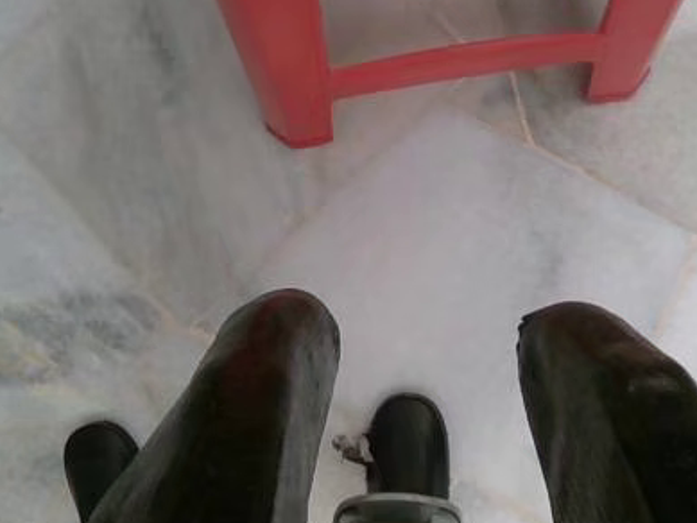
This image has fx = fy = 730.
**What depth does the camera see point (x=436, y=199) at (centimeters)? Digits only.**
65.4

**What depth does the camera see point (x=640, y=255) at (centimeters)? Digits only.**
63.6

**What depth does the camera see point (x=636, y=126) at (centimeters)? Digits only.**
64.3

